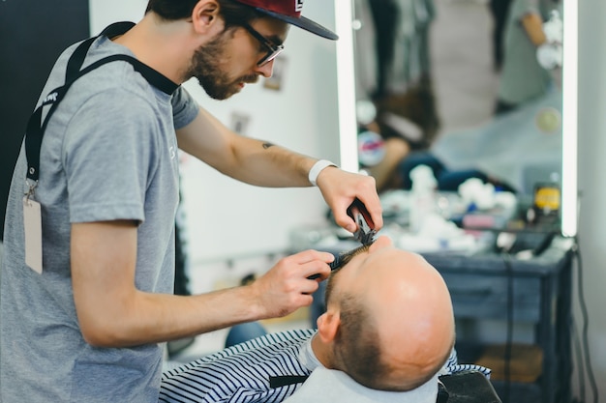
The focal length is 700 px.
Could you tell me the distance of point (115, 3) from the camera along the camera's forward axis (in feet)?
8.04

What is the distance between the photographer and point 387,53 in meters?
2.81

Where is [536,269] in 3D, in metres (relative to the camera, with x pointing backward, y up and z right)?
(-2.27, -0.22, 0.75)

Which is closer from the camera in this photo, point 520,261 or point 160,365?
point 160,365

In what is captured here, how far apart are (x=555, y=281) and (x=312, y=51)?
1456 mm

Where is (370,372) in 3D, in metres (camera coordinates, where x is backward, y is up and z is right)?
(-1.21, -0.29, 0.12)

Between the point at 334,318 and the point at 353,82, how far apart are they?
5.67 ft

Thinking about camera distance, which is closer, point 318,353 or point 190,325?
point 190,325

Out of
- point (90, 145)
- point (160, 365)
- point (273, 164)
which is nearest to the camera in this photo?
point (90, 145)

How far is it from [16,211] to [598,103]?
2145 millimetres

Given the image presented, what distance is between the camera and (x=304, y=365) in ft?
4.65

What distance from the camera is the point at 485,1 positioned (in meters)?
2.61

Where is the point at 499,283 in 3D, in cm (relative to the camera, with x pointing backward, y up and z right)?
(-235, -27, 66)

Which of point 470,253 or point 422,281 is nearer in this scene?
point 422,281

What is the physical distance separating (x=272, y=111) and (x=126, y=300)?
2.07 m

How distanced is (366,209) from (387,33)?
60.8 inches

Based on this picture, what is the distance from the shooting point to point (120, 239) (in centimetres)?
106

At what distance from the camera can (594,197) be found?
105 inches

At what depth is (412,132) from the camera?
9.23ft

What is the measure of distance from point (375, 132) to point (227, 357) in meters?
1.56

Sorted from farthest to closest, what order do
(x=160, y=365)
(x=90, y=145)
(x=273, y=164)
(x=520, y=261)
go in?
(x=520, y=261)
(x=273, y=164)
(x=160, y=365)
(x=90, y=145)

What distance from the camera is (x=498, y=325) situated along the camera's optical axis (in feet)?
9.19

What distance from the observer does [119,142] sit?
1056 millimetres
